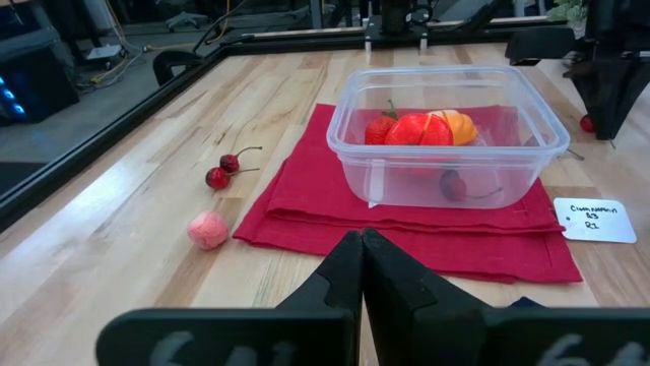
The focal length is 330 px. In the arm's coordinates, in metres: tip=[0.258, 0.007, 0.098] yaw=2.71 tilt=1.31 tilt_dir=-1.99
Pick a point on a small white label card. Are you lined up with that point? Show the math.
Small white label card: pixel (594, 219)
Where the gripper would land if it went straight down: below the picture
Gap right in the picture ≈ 0.194 m
Gap up in the picture ≈ 0.117 m
Picture right, in the arm's axes = (cos(yaw), sin(yaw)) = (cos(2.71), sin(2.71)) = (-0.908, 0.418)
Picture up, in the arm's axes = (-sin(yaw), cos(yaw)) = (-0.418, -0.908)
Move = gap right × picture right + gap up × picture up = 0.194 × (-0.908, 0.418) + 0.117 × (-0.418, -0.908) = (-0.225, -0.025) m
Target = tip + move = (0.258, 0.007) + (-0.225, -0.025) = (0.033, -0.018) m
Length of the move = √((-0.225)² + (-0.025)²) = 0.226 m
Lined up (within 0.02 m)? 0.226 ≥ 0.02, so no
